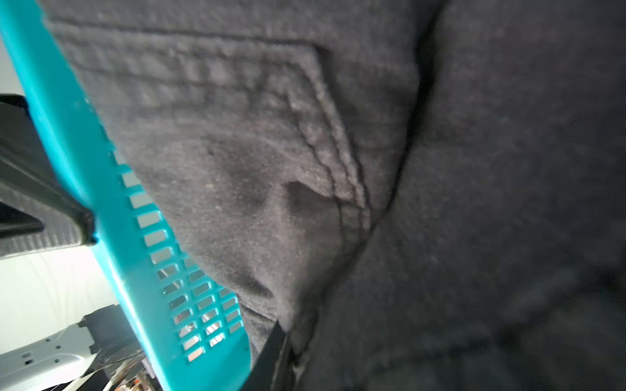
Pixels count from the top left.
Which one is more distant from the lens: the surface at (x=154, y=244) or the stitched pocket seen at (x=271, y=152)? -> the surface at (x=154, y=244)
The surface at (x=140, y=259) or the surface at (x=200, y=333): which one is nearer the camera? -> the surface at (x=140, y=259)
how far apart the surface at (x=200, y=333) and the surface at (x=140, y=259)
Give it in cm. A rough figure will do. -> 8 centimeters
